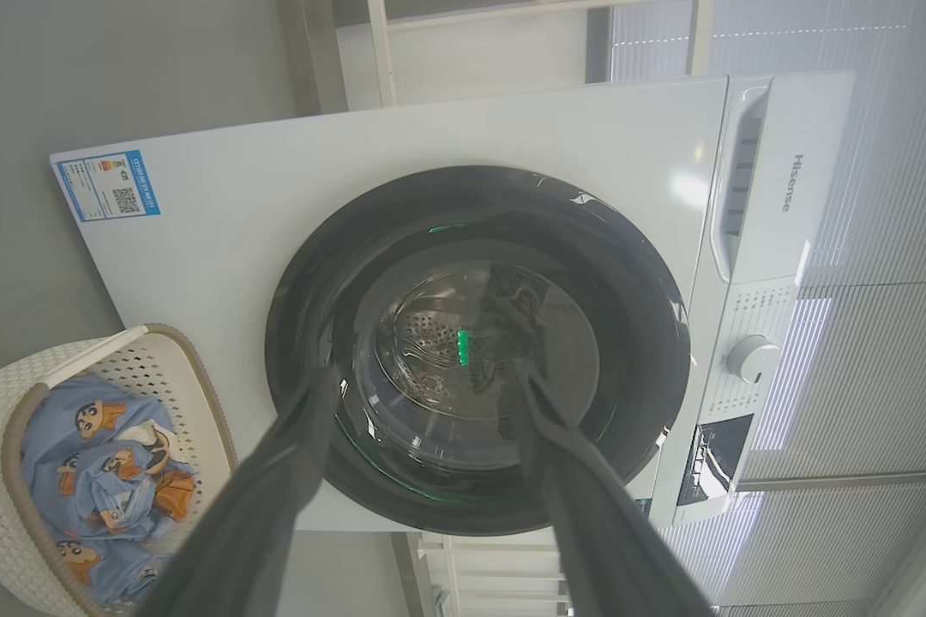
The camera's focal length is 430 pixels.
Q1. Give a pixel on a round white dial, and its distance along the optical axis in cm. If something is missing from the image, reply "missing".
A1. 754,359, 45 centimetres

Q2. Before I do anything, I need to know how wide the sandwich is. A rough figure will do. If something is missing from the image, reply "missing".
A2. missing

